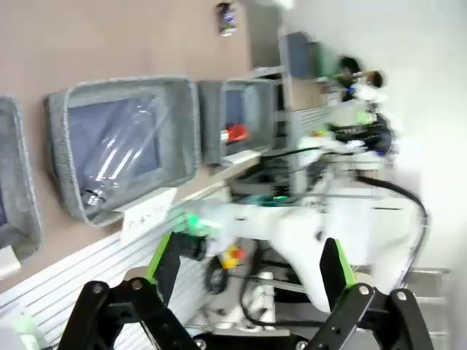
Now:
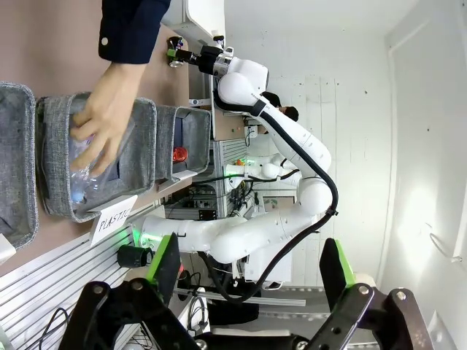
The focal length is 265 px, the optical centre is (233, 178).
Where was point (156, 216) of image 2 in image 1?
[217, 199]
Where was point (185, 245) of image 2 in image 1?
[246, 230]
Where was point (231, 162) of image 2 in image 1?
[308, 134]
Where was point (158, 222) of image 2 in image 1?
[217, 207]
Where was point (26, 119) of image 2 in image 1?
[17, 126]
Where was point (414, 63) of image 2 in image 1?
out of view
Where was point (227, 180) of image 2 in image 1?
[301, 154]
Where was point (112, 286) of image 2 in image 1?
hidden
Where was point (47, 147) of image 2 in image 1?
[54, 148]
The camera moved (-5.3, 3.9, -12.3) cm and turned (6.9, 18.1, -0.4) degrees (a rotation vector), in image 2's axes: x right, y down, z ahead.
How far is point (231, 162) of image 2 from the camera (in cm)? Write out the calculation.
In image 1: (308, 134)
Lens distortion: small
With the camera's turn undone = (308, 134) rotated by (-6.9, -18.1, 0.4) degrees = (222, 168)
Disparity in x = 222 - 231 = -9 px, too small to triangulate
Depth by eye ≈ 222.3 cm
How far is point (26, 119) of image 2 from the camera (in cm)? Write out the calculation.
In image 1: (17, 126)
Lens distortion: too large to triangulate
Depth by eye ≈ 28.2 cm
